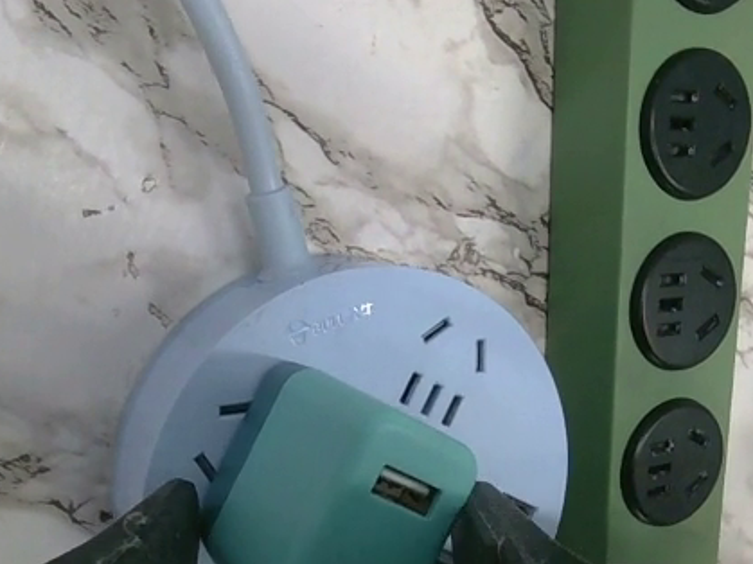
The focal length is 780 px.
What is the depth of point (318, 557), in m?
0.13
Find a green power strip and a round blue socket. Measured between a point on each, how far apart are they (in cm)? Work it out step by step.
Green power strip: at (660, 18), depth ≈ 18.6 cm
Round blue socket: at (390, 327), depth ≈ 16.8 cm
Difference in the image plane ≈ 10.0 cm
Depth difference = 18.6 - 16.8 = 1.8 cm
Straight-line distance = √(difference in the image plane² + depth difference²) = √(10.0² + 1.8²) = 10.2 cm
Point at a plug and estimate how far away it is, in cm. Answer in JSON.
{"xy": [342, 482], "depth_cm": 12.6}
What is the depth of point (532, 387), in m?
0.19
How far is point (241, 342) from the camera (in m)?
0.15
